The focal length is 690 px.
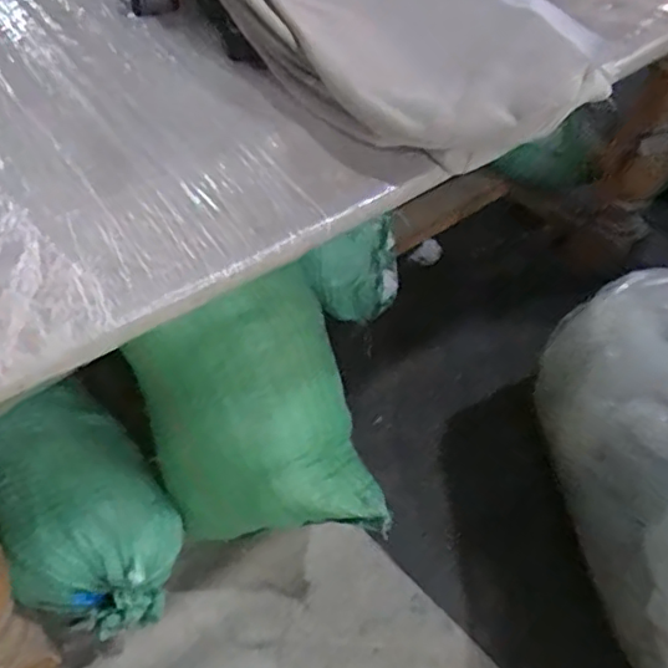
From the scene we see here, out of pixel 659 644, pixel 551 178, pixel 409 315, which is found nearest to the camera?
pixel 659 644

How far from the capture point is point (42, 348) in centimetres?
44.1

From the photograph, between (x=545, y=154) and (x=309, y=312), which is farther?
(x=545, y=154)

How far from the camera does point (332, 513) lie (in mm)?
974

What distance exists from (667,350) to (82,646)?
942 millimetres

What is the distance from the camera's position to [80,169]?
1.760ft

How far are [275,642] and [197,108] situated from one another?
80.0 centimetres

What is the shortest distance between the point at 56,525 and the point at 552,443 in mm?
762

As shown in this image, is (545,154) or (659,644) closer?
(659,644)

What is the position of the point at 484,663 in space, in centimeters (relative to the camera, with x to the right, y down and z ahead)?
(22.0, 47.9, 104.8)

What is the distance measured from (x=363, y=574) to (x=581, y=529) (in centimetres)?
34.5

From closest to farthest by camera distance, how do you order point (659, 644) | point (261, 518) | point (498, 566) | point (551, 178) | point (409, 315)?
point (659, 644) < point (261, 518) < point (498, 566) < point (409, 315) < point (551, 178)

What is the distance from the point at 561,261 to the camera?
63.08 inches

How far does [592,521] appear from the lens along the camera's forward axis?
105.4cm

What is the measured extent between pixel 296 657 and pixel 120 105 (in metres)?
0.819

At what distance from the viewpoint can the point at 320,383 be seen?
103.0cm

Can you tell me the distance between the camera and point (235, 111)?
1.951 feet

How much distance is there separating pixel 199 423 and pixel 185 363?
0.088m

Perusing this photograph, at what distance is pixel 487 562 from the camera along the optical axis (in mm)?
1153

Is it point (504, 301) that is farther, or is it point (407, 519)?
point (504, 301)

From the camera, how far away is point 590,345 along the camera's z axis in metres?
1.070

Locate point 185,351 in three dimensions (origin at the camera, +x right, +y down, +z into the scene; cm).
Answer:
(-20.8, 2.3, 98.2)

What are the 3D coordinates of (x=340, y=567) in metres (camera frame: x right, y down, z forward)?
(0.010, 0.370, 1.132)
